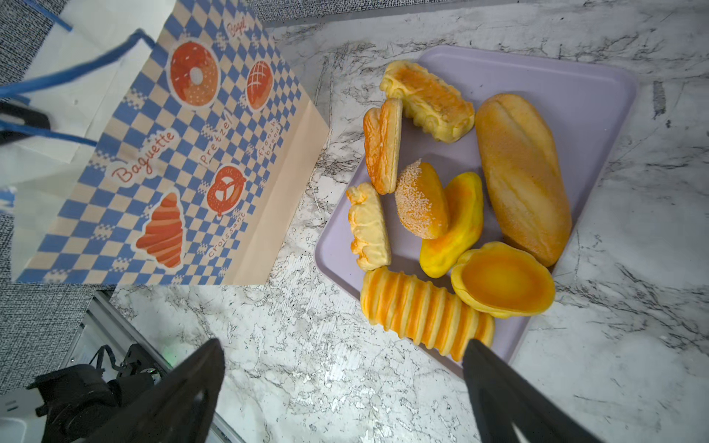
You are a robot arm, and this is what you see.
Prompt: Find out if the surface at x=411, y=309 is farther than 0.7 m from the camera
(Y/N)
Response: N

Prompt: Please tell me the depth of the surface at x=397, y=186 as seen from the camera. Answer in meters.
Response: Close to 0.302 m.

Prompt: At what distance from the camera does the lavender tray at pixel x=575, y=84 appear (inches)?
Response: Estimated at 12.2 in.

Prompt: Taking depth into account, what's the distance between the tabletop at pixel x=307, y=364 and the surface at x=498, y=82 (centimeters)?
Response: Just about 46.1 cm.

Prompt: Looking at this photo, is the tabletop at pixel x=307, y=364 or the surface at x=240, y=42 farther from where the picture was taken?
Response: The tabletop at pixel x=307, y=364 is the more distant one.

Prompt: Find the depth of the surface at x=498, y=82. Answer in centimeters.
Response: The surface at x=498, y=82 sits about 35.1 cm away.

